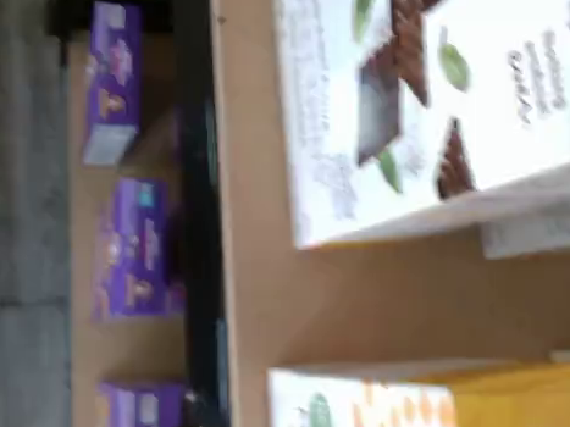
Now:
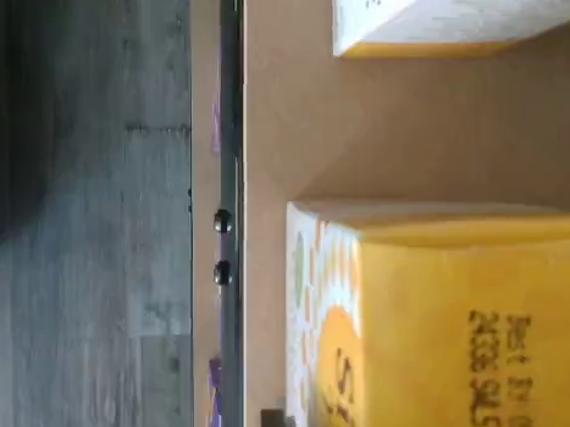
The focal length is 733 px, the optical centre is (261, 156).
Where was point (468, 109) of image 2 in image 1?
[395, 285]
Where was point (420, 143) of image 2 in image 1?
[364, 313]
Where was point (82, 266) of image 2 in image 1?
out of view
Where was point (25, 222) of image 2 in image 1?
out of view
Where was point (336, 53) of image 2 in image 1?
[298, 245]
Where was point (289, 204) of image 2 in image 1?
[276, 370]
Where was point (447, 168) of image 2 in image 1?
[385, 332]
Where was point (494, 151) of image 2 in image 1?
[417, 316]
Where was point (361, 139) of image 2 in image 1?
[322, 313]
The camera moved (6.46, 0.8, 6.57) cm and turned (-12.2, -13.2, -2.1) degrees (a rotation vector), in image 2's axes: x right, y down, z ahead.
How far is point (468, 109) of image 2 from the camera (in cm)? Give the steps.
Same point in image 1: (395, 285)
Lens distortion: small
With the camera's turn undone = (395, 285) rotated by (12.2, 13.2, 2.1) degrees = (575, 139)
Disparity in x = 575 - 468 = 107 px
Pixels from centre = 575 - 261 = 314 px
Depth = (focal length * move right - pixels from centre * move ahead) / disparity = (733 * 6.46 - 314 * 6.57) / 107 = (4735.18 - 2062.98) / 107 = 2672.2 / 107 = 25.0 cm
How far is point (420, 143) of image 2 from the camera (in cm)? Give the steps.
Same point in image 1: (364, 313)
Lens distortion: small
With the camera's turn undone = (364, 313) rotated by (12.2, 13.2, 2.1) degrees = (538, 165)
Disparity in x = 538 - 420 = 118 px
Pixels from centre = 538 - 261 = 277 px
Depth = (focal length * move right - pixels from centre * move ahead) / disparity = (733 * 6.46 - 277 * 6.57) / 118 = (4735.18 - 1819.89) / 118 = 2915.29 / 118 = 24.7 cm
